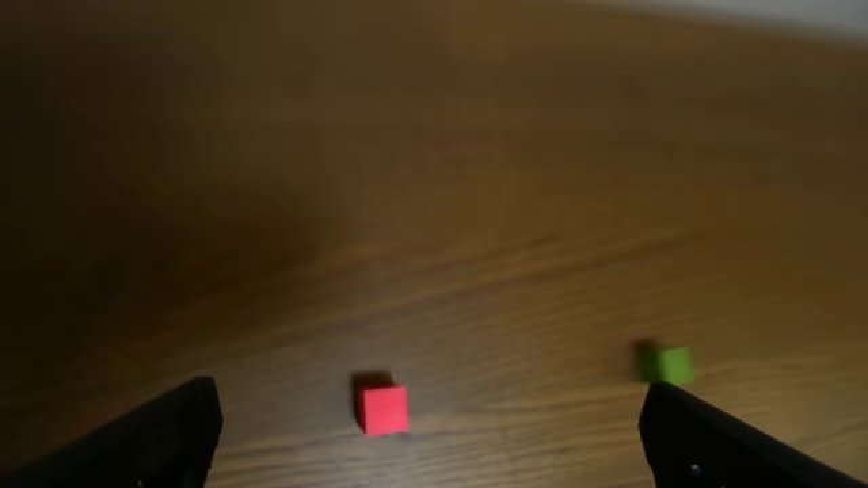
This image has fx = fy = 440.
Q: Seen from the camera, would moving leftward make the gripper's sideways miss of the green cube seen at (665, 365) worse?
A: yes
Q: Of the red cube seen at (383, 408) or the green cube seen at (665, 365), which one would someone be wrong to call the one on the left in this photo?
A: the green cube
